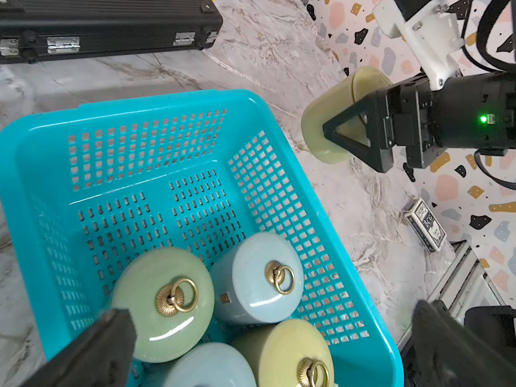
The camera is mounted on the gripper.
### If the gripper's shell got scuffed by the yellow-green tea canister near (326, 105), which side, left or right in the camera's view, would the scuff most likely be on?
right

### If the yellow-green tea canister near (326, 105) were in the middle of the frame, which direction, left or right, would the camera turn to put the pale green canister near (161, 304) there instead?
left

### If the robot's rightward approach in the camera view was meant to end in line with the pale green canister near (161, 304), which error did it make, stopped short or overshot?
overshot

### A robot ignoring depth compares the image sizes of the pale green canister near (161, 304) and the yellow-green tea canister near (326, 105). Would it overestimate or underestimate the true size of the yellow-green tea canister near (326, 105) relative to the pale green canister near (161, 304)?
underestimate

